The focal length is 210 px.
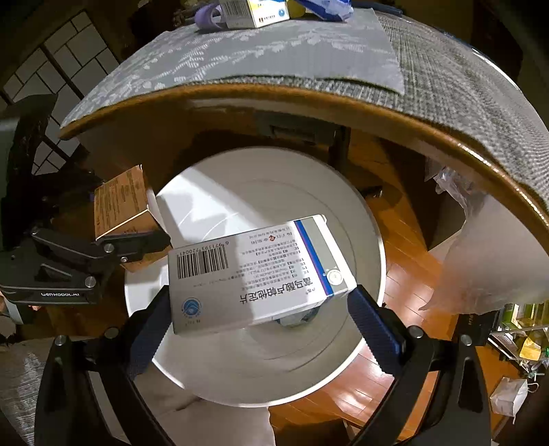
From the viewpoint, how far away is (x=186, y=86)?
8.9 centimetres

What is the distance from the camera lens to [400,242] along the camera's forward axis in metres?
0.838

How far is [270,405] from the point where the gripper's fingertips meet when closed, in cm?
10.8

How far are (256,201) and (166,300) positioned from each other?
0.751 feet

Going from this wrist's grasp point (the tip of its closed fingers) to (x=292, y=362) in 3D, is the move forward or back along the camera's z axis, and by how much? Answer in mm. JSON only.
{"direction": "forward", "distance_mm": 69}

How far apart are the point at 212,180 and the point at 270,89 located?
20.1 cm

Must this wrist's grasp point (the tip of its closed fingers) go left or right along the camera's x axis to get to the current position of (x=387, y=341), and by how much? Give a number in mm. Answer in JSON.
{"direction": "right", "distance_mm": 47}

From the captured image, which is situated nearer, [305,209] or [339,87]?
[339,87]

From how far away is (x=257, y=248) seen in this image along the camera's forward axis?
0.110 meters

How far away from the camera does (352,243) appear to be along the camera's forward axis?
0.215 meters

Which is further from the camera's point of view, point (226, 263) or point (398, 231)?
point (398, 231)

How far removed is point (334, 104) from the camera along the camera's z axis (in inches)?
2.63

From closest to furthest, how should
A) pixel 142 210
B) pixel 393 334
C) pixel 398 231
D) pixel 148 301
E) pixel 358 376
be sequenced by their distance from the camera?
pixel 393 334
pixel 142 210
pixel 148 301
pixel 358 376
pixel 398 231

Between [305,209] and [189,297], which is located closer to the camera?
[189,297]

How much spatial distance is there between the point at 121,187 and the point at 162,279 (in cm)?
15.4

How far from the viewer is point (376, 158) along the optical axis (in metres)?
0.995

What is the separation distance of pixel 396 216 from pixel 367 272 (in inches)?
35.07

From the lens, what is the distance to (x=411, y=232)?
837mm

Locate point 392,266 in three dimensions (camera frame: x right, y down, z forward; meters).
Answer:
(0.577, 0.158, 0.813)

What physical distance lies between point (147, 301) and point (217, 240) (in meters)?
0.163

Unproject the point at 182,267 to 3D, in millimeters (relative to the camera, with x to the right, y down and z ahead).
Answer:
(-43, 19, 105)

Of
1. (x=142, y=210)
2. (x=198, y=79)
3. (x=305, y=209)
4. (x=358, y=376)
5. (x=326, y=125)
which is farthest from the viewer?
(x=358, y=376)

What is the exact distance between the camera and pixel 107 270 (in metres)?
0.100

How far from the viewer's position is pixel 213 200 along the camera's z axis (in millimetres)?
282

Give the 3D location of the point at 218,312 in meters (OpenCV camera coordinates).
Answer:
(-0.021, 0.037, 0.091)

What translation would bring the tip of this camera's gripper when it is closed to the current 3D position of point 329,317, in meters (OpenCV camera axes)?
(0.076, 0.064, 0.095)
